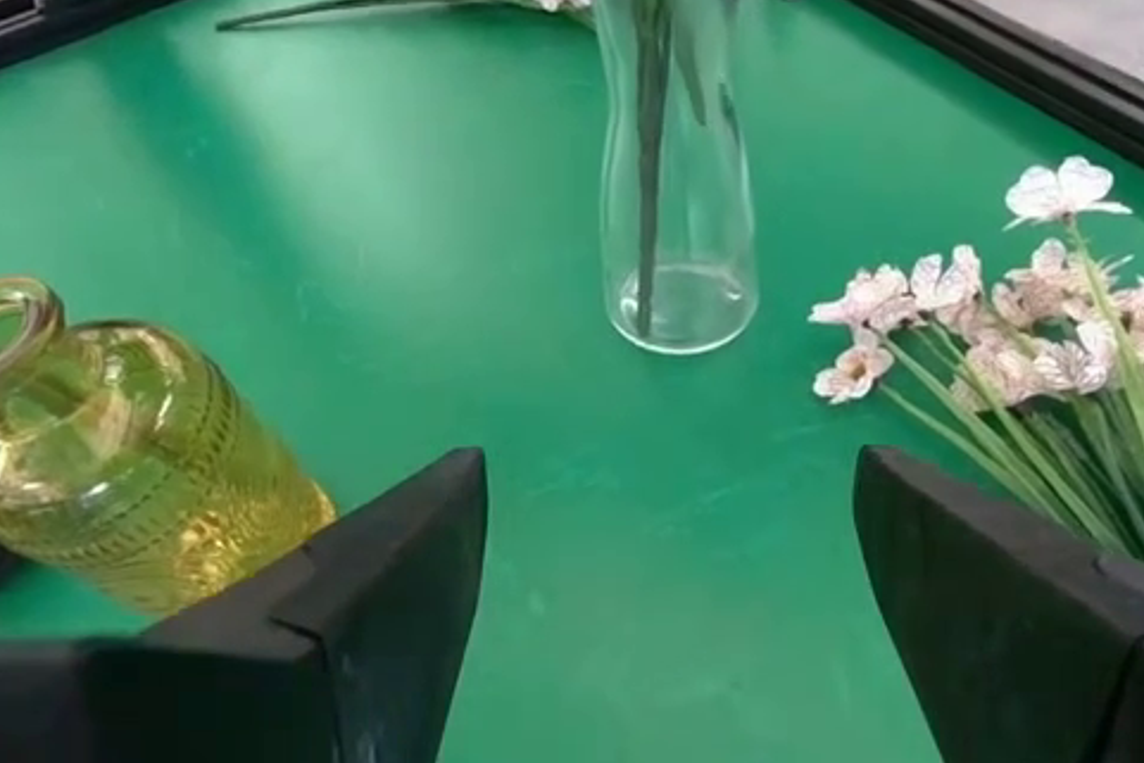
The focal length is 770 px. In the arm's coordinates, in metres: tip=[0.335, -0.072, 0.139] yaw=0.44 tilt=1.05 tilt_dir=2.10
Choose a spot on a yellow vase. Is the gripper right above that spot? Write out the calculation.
Yellow vase: at (98, 467)
Spot straight below the gripper: (714, 740)
Error right in the picture ≈ -0.139 m
Error up in the picture ≈ 0.042 m
Picture right, in the arm's axes = (cos(yaw), sin(yaw)) = (cos(0.44), sin(0.44)) = (0.905, 0.426)
Picture up, in the arm's axes = (-sin(yaw), cos(yaw)) = (-0.426, 0.905)
Move = error right · picture right + error up · picture up = -0.139 · (0.905, 0.426) + 0.042 · (-0.426, 0.905) = (-0.144, -0.021) m
Goal = tip + move = (0.335, -0.072) + (-0.144, -0.021) = (0.191, -0.093) m
Length of the move = √((-0.144)² + (-0.021)²) = 0.146 m
Lined up (within 0.02 m)? 0.146 ≥ 0.02, so no
